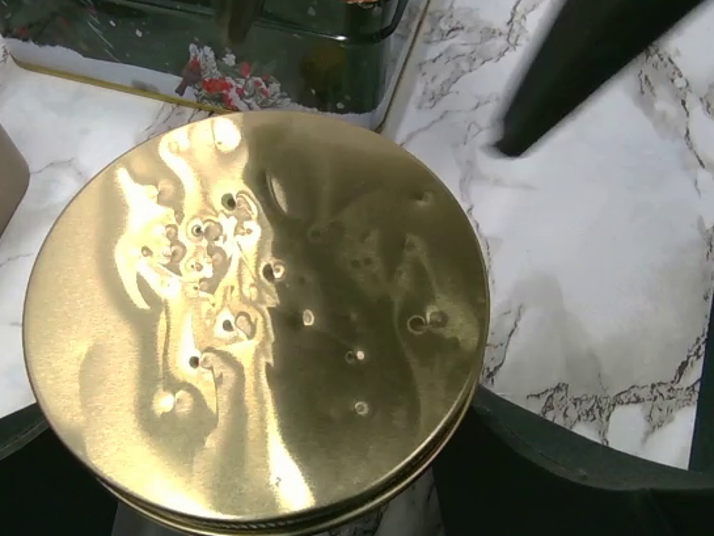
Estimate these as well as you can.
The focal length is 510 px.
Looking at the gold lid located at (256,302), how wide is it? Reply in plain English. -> That'd be about 8.1 cm.
